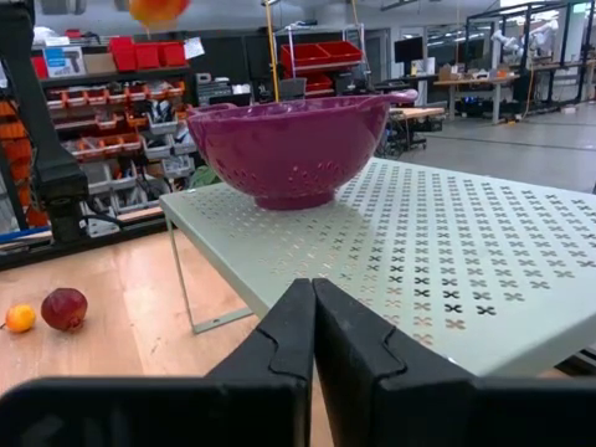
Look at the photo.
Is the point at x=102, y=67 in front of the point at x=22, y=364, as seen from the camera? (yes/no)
No.
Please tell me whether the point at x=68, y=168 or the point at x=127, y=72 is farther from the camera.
The point at x=127, y=72.
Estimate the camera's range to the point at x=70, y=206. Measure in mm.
673 mm.
